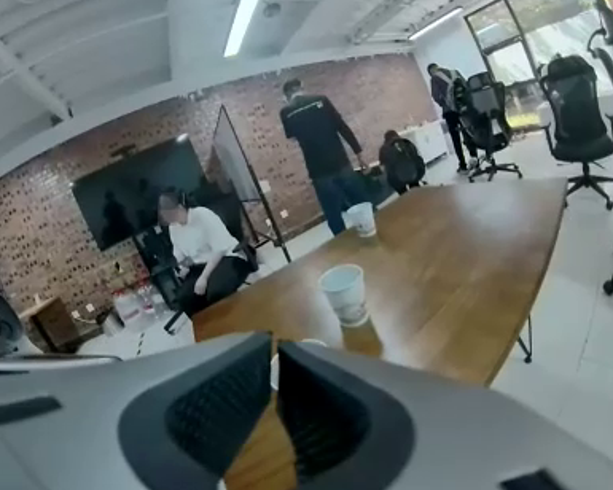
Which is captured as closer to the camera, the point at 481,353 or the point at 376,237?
the point at 481,353

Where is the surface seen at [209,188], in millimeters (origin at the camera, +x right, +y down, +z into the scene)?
(-826, -474, 1894)

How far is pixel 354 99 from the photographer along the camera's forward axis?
3657 mm

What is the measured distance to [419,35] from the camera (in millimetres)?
3734

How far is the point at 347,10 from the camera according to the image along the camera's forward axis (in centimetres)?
253.8

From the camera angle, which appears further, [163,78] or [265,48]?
[265,48]

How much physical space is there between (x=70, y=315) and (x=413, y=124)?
257.11 inches

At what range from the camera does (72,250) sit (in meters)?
2.146

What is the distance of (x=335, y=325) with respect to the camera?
0.437m

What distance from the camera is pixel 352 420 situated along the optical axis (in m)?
0.075

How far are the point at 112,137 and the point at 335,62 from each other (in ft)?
12.064

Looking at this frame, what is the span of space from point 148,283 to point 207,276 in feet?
4.356

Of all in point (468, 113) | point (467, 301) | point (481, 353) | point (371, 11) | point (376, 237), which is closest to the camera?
point (481, 353)

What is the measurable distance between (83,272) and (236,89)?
3163 mm

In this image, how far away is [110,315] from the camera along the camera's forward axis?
7.644ft

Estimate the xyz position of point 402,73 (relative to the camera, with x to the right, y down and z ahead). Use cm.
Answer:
(211.2, -348.6, 416.3)

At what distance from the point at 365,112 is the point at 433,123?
4.770 ft

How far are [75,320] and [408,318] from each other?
3707 millimetres

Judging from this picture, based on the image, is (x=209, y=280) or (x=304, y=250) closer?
(x=209, y=280)

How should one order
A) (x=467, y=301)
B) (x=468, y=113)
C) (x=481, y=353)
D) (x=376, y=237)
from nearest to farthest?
(x=481, y=353)
(x=467, y=301)
(x=376, y=237)
(x=468, y=113)

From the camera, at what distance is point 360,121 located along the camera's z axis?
374.7cm

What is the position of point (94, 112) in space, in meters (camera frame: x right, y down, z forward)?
(-2.590, -1.580, 1.991)

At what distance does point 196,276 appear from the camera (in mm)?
1622
